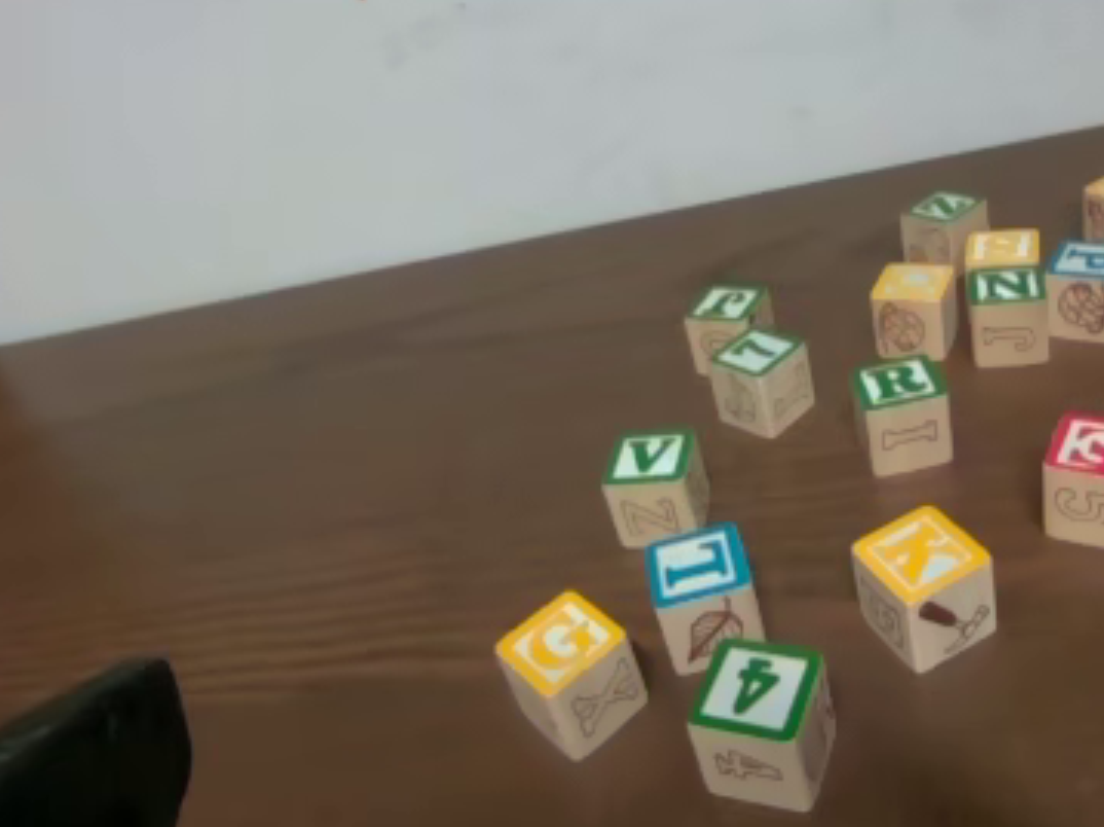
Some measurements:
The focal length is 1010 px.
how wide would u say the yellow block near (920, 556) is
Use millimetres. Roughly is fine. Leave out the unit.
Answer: 29
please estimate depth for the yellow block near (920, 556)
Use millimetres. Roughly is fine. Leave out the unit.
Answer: 289
